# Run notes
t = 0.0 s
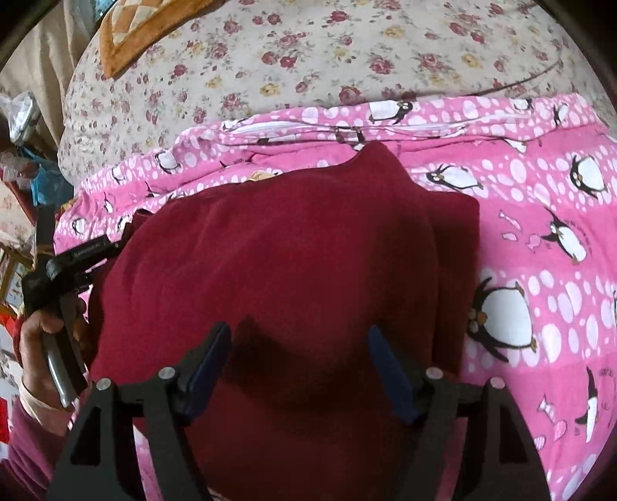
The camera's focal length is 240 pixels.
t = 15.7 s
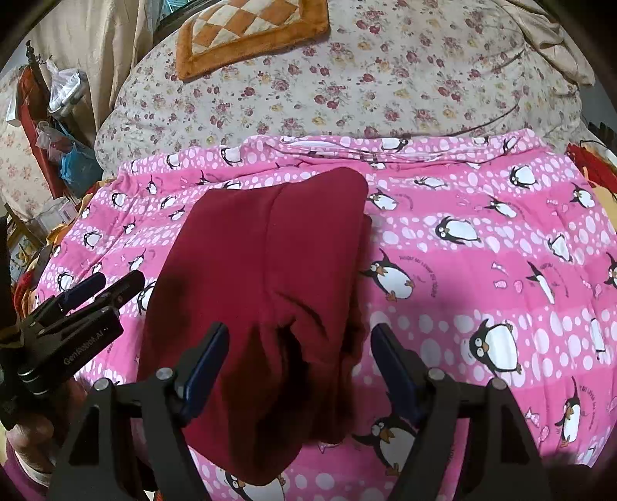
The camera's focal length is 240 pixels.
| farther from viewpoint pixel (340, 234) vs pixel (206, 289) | pixel (206, 289) |
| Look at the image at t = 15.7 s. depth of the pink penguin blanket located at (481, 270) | 6.9 in |
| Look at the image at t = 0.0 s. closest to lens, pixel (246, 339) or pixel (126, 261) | pixel (246, 339) |
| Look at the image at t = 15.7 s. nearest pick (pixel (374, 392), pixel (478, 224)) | pixel (374, 392) |
